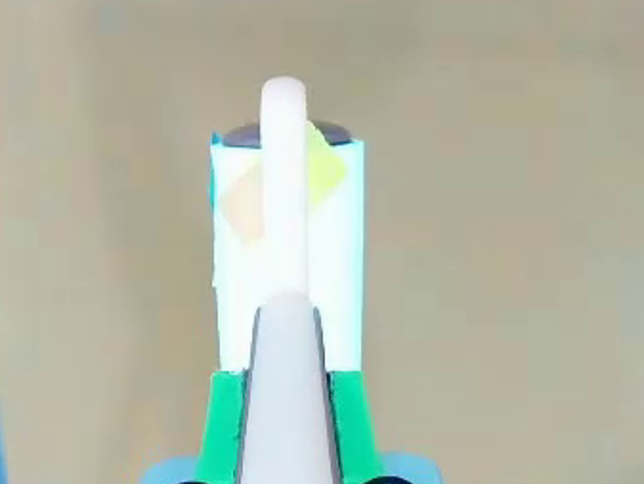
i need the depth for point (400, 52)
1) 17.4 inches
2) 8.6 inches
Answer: 1
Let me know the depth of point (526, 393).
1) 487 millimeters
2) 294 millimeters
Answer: 1
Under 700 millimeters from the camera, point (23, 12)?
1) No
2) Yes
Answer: 2
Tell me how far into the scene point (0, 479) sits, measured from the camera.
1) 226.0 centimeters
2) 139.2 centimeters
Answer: 2
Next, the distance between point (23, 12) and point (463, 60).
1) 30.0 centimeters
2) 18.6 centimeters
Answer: 1
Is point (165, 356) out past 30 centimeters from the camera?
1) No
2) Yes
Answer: 2
